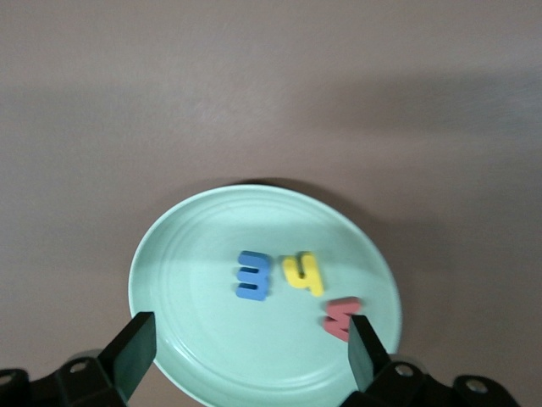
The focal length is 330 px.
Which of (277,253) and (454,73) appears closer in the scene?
(454,73)

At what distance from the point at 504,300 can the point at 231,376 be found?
0.220 metres

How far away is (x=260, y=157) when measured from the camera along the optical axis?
0.758 feet

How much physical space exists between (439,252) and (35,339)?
372mm

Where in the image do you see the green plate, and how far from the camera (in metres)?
(194, 246), 0.252 metres

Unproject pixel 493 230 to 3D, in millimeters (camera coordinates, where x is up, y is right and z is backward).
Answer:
(-16, 149, -221)

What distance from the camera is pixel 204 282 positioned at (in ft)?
0.859

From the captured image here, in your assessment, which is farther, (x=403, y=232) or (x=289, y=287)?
(x=289, y=287)

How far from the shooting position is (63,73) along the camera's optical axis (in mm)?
236

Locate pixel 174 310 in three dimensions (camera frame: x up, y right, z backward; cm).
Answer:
(-8.5, -8.1, -26.7)

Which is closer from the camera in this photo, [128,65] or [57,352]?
[128,65]

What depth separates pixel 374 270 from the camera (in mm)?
221

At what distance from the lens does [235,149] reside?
0.762 feet

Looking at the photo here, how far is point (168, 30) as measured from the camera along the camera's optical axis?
0.710 ft

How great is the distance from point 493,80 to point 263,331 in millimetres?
236

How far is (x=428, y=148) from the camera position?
0.213 metres

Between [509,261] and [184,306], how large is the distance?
0.802 feet

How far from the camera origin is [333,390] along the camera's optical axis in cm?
25.6
